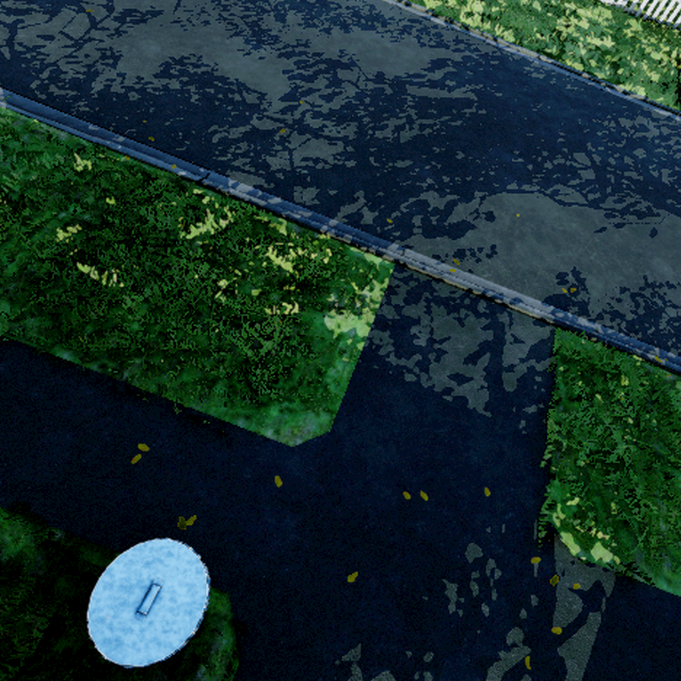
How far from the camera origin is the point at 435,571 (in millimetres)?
4144

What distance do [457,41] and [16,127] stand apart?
26.5 feet

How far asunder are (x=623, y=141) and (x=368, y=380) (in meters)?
7.56

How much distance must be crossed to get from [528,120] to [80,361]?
8.17m

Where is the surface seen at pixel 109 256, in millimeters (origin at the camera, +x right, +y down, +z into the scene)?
(-2460, -921, 5244)

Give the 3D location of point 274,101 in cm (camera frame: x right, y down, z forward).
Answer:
(-101, -377, 726)

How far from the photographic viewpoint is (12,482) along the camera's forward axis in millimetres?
4071

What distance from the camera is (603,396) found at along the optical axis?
17.6 feet

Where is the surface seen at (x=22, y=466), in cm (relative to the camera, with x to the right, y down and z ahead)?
(-258, 102, 414)

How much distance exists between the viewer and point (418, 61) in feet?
28.1

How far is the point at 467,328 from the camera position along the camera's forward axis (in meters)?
5.62

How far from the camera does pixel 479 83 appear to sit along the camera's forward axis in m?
8.57

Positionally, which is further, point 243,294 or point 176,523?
point 243,294

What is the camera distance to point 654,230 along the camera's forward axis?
7.20m

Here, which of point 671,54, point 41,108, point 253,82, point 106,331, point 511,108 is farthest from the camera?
point 671,54

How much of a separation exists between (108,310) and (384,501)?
11.0 feet

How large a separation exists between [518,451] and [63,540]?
4.15 m

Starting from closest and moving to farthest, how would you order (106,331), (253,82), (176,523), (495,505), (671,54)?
(176,523) → (495,505) → (106,331) → (253,82) → (671,54)

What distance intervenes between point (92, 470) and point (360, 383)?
250 centimetres

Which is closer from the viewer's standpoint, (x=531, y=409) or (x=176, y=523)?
(x=176, y=523)

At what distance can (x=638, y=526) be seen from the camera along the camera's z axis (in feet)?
15.1

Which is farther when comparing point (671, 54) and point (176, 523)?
point (671, 54)

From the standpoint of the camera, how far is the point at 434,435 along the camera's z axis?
478 centimetres
